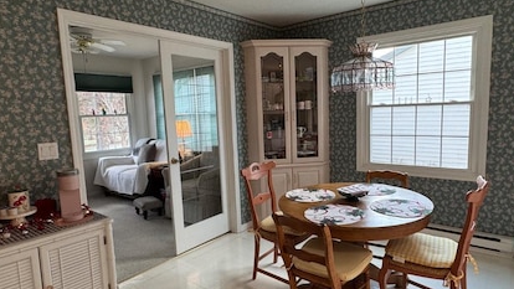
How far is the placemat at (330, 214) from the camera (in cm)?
212.7
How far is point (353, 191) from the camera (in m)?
2.504
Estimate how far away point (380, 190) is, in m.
2.705
